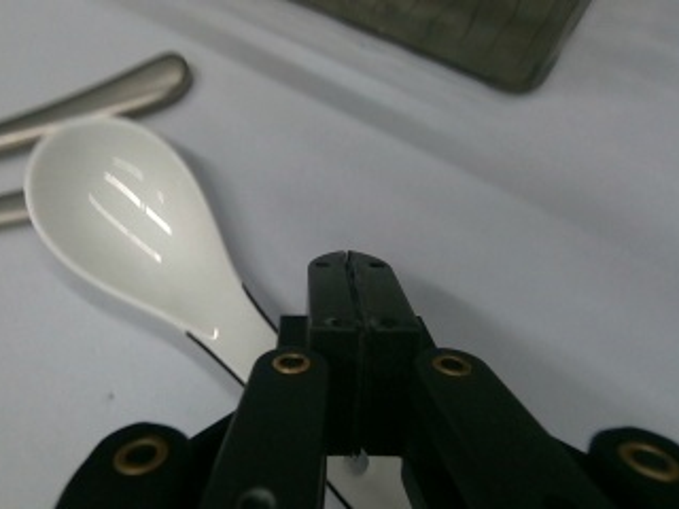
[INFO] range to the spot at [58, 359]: 0.12 metres.
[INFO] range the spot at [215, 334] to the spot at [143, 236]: 0.04 metres.
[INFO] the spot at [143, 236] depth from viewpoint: 0.13 metres.
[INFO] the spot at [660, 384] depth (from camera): 0.12 metres.
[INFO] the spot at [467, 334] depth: 0.12 metres.
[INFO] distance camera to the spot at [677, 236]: 0.13 metres.
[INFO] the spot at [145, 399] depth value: 0.12 metres.
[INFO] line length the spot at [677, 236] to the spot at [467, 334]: 0.06 metres.
